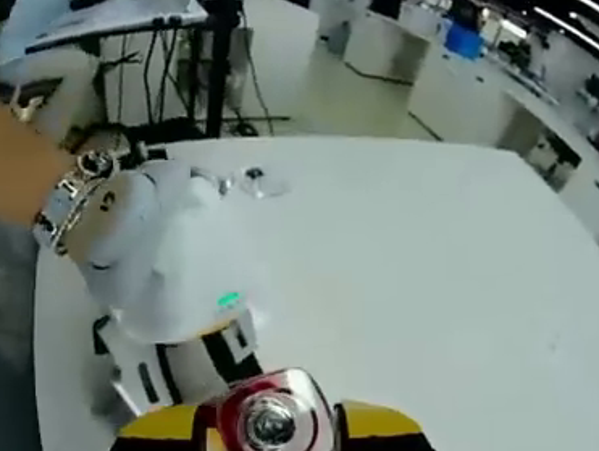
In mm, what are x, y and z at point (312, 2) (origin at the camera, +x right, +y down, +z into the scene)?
(211, -2699, 3486)

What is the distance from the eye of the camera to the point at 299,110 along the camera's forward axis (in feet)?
7.556

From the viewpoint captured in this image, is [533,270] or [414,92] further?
[414,92]

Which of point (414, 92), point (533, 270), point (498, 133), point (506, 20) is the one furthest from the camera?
point (506, 20)

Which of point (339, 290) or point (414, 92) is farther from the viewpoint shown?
point (414, 92)

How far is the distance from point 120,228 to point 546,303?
584mm

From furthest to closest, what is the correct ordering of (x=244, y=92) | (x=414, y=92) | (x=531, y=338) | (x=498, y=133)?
(x=414, y=92), (x=498, y=133), (x=244, y=92), (x=531, y=338)

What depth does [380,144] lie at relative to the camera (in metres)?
0.632

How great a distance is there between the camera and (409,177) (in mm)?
570

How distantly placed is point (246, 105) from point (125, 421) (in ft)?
6.854

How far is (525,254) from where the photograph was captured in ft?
1.684

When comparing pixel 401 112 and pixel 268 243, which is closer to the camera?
pixel 268 243

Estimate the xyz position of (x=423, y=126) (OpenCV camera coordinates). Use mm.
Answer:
(1085, -868, 2755)

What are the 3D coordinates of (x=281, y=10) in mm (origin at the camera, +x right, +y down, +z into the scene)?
(-78, -1304, 1767)

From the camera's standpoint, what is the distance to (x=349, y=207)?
1.518ft

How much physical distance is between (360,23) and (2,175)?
374.0 centimetres

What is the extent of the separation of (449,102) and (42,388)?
114.87 inches

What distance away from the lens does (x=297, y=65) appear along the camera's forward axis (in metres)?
2.025

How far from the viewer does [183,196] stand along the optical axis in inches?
4.63

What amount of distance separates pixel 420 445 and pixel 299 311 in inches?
10.09

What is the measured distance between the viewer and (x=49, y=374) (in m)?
0.209

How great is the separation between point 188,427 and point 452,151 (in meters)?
0.788

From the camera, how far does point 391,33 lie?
2990mm
